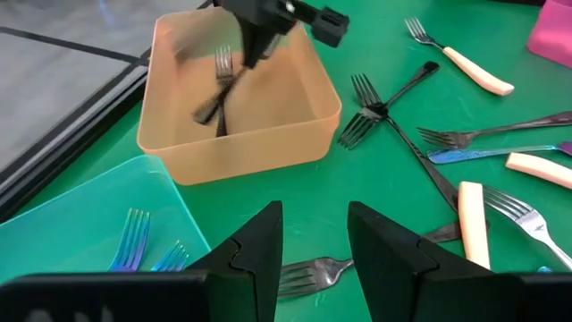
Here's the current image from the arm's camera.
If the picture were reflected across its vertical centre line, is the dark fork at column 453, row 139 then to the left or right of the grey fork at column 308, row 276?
Left
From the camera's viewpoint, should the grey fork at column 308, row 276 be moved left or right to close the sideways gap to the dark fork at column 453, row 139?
Right
